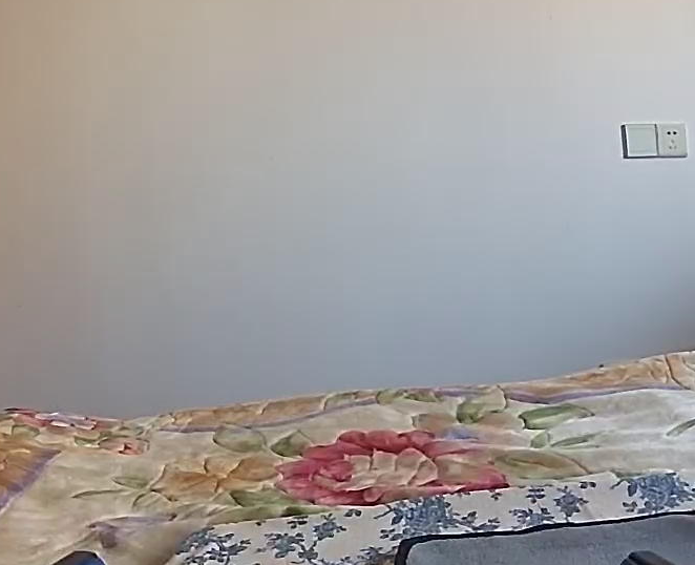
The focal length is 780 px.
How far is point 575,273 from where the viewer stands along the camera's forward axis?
1890 mm

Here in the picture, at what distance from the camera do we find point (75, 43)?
6.227 feet

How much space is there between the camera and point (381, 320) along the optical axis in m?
1.925

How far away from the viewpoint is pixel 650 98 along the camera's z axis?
1.841 meters

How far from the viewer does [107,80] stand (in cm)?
190.3

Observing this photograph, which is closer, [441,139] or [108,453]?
[108,453]

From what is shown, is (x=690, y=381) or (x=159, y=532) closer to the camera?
(x=159, y=532)

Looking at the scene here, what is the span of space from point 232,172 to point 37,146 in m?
0.538

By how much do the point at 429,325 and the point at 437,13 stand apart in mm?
778

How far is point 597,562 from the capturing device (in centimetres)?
53.9

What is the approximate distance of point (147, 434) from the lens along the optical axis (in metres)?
1.094

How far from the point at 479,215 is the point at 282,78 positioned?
58.7 cm

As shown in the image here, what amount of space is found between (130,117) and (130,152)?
3.62 inches

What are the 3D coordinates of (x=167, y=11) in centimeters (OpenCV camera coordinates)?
(-45.6, -70.0, 188.1)

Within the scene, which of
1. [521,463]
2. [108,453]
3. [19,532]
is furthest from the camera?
[108,453]

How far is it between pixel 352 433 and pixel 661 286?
1170 millimetres

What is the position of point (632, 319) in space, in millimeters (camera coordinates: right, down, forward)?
(719, 84, 1890)

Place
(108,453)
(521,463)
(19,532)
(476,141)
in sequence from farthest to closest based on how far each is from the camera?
(476,141) → (108,453) → (521,463) → (19,532)

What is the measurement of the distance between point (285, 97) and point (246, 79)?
0.355ft

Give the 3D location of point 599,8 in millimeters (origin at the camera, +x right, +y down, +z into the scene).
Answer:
(627, -706, 1829)

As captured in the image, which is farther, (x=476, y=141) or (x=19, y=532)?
(x=476, y=141)

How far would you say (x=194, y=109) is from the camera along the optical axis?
1901mm

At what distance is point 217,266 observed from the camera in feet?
6.344
